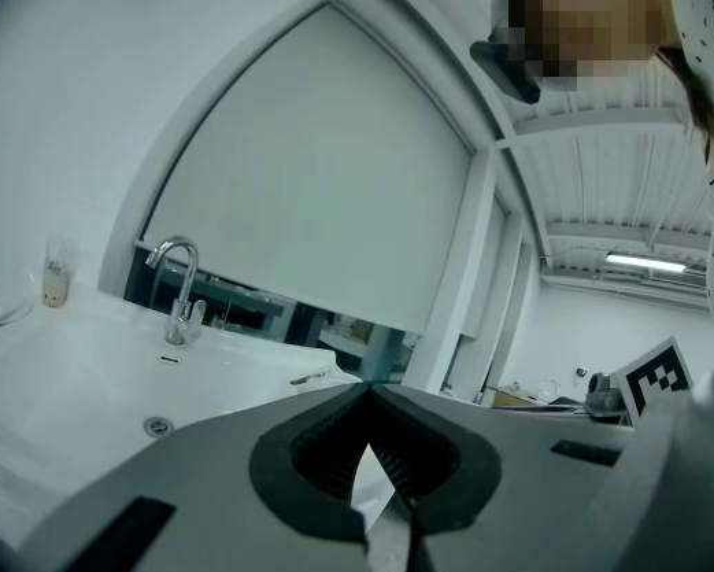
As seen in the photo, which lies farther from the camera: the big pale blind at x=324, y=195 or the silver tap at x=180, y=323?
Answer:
The big pale blind
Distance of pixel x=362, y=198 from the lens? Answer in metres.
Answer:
Roughly 0.939 m
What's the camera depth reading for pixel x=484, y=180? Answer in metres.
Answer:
Roughly 1.343 m
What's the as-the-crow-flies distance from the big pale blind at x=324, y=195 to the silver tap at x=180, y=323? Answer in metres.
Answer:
Roughly 0.694 m
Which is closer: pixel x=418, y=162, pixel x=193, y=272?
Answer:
Pixel x=193, y=272
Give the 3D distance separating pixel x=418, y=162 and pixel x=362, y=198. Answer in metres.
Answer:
Roughly 0.507 m
